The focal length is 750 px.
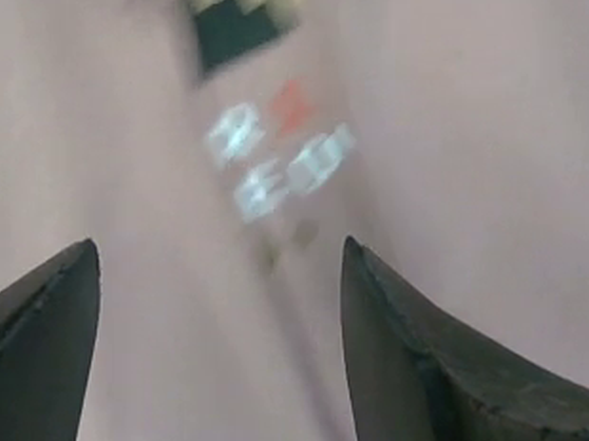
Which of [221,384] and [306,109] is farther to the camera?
[221,384]

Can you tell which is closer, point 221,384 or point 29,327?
point 29,327

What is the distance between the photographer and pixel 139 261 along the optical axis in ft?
0.820

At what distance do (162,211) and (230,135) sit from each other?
0.034 metres

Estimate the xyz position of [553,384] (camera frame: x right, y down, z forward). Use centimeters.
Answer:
(2.7, 1.7, 8.3)

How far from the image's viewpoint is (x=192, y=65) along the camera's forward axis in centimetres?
23.0

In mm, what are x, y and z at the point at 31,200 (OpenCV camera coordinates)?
(-86, -6, 239)

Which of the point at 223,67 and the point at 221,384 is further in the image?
the point at 221,384

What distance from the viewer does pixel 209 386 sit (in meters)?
0.268

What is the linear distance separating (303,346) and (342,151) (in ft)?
0.234

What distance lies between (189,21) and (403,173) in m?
0.085

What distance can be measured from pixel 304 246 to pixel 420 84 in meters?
0.065

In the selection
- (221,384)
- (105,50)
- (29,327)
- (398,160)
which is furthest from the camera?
(221,384)

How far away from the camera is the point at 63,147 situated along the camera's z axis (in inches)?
9.25

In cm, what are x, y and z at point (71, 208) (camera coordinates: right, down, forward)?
(-7.4, -0.4, 24.2)

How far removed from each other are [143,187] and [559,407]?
187 mm

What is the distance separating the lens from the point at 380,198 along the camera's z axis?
251 millimetres

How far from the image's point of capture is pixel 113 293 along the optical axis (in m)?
0.253

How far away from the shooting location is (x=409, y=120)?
0.794 feet

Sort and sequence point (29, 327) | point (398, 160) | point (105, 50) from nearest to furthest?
point (29, 327) < point (105, 50) < point (398, 160)

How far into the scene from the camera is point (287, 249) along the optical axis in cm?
25.4

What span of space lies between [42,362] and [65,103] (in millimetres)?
141

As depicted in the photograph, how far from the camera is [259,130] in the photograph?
239 mm
